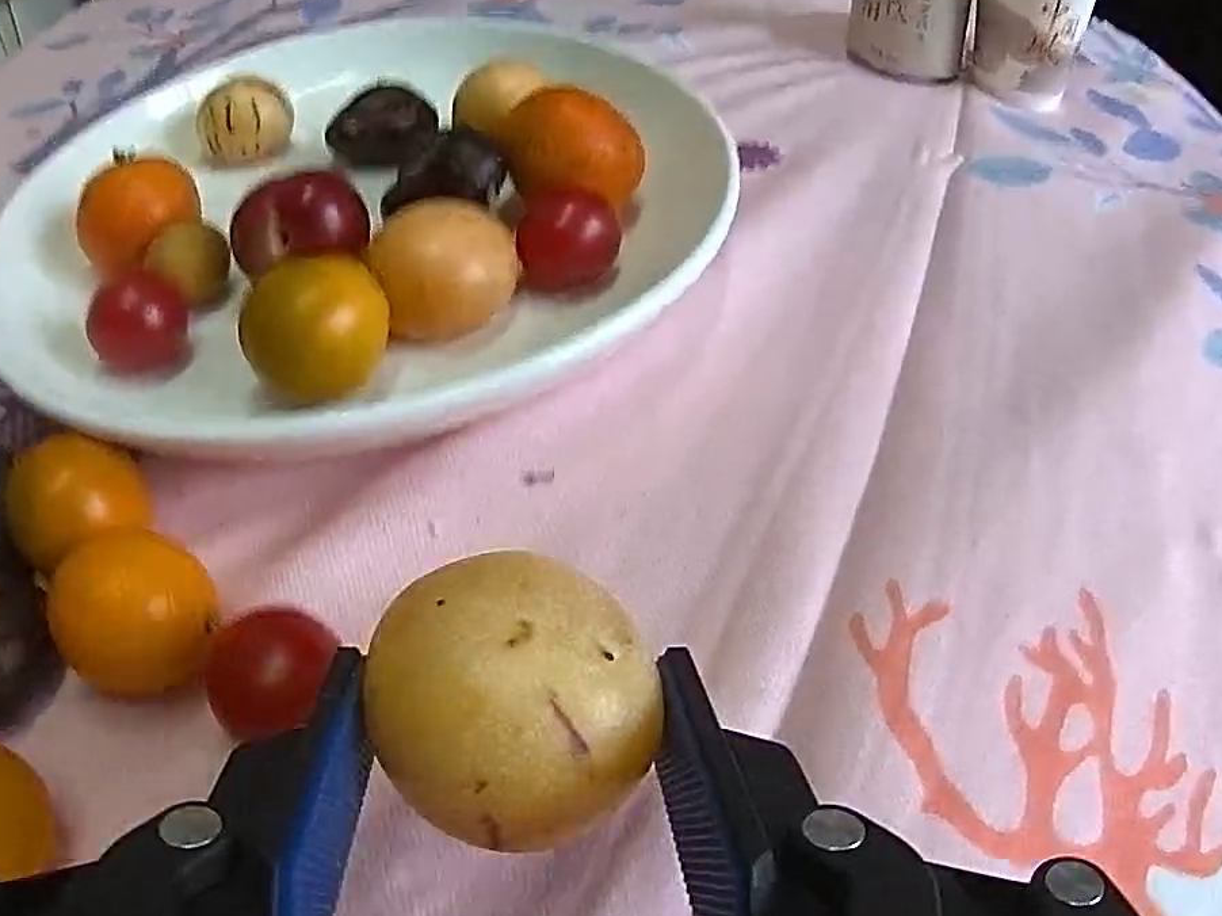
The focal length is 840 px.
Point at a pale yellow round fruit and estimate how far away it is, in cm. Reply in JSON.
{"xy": [512, 697], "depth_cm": 10.1}
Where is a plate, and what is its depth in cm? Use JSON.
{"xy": [648, 310], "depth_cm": 19.4}
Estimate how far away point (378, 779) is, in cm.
15.0
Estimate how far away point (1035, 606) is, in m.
0.161
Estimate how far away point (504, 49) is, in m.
0.326
